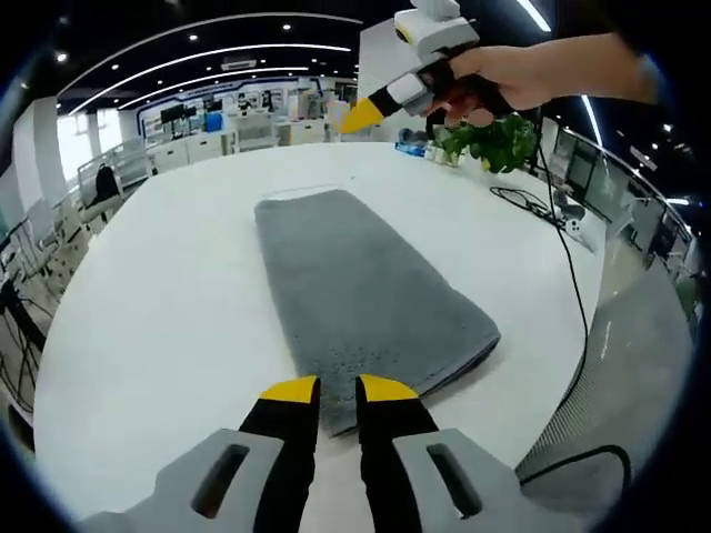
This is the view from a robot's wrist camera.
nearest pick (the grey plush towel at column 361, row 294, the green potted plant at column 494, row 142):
the grey plush towel
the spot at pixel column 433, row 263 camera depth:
0.308 m
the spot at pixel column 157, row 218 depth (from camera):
0.380 m
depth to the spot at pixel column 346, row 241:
0.300 m
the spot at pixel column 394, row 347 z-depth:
0.177 m
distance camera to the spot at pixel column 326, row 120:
2.432 m
